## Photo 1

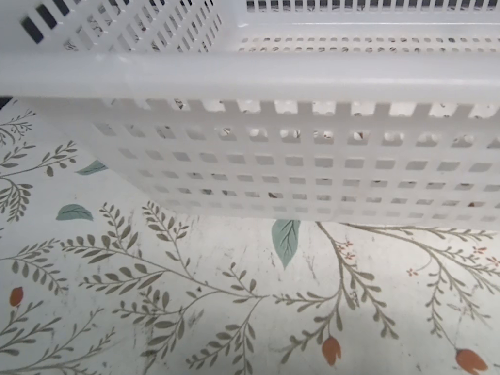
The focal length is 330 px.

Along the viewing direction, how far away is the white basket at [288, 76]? Roughly 7.9 cm.
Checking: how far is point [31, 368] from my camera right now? Roughly 15.3 cm.
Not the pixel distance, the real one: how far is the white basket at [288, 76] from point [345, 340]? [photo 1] Roughly 10.7 cm.
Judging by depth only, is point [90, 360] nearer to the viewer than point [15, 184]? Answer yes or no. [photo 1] Yes.
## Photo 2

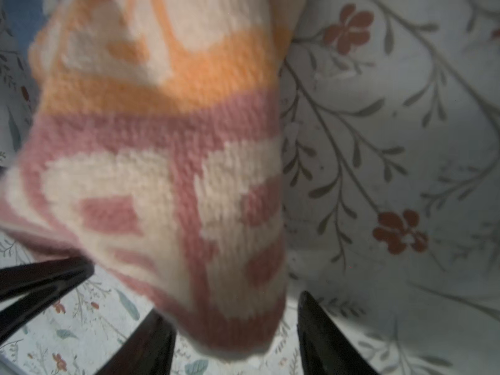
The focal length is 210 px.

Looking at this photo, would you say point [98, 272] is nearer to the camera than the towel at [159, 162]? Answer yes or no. No.
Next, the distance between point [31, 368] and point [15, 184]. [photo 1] Roughly 12.1 cm.
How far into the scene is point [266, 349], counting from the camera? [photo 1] Roughly 13.8 cm.
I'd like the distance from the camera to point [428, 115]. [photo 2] Roughly 7.8 cm.
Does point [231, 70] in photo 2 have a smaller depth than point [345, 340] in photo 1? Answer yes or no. Yes.
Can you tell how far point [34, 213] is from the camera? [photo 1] Roughly 21.3 cm.
